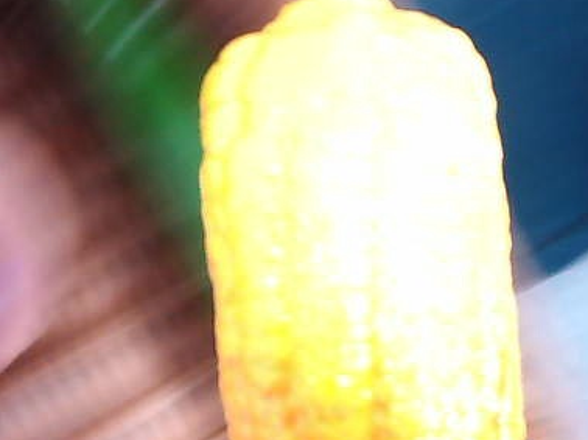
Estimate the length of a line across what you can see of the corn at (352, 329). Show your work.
Real size ≈ 4.1 cm
Edge pixels: (219, 341), (515, 316)
Apparent size = sqrt((515 - 219)^2 + (341 - 316)^2) = 297 px
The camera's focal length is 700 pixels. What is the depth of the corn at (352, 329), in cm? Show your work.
Distance from the camera = focal length * real size / apparent size = 700 * 4.1 / 297 = 9.7 cm
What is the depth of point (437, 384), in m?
0.091
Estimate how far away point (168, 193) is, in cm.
20.1
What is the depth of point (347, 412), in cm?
9.0
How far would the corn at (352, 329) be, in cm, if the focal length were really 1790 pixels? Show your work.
Distance from the camera = focal length * real size / apparent size = 1790 * 4.1 / 297 = 24.7 cm
